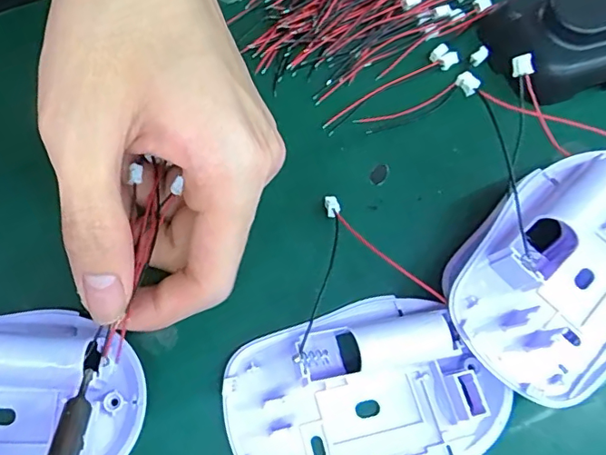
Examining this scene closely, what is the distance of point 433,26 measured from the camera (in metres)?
0.248

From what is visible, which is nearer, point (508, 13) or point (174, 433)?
point (174, 433)

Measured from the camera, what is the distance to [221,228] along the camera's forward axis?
15.4 centimetres

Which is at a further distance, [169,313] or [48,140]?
[169,313]

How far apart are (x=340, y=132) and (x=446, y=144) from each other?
1.79 inches

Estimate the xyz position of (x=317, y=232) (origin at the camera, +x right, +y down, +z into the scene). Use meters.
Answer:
(0.005, 0.002, 0.207)

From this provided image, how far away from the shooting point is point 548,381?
180 mm

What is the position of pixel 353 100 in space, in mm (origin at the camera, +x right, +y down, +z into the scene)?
(21, -57, 234)

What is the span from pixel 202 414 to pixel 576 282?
5.47 inches

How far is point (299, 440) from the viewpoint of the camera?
6.99 inches

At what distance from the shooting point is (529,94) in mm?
199

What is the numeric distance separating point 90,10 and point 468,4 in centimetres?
18.6

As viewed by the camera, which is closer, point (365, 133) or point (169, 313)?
point (169, 313)

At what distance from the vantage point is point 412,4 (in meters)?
0.249

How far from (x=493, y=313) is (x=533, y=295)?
0.016 metres

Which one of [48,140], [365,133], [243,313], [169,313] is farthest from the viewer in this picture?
[365,133]

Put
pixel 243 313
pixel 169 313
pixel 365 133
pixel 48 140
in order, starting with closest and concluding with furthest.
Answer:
pixel 48 140 < pixel 169 313 < pixel 243 313 < pixel 365 133

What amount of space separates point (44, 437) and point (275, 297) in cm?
9.4

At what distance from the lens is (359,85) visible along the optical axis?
0.236 meters

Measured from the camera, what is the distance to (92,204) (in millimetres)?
144

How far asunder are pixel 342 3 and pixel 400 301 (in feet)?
0.456

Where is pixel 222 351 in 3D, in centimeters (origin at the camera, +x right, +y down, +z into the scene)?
(-3.0, 4.5, 18.5)

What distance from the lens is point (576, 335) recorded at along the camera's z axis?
186 millimetres
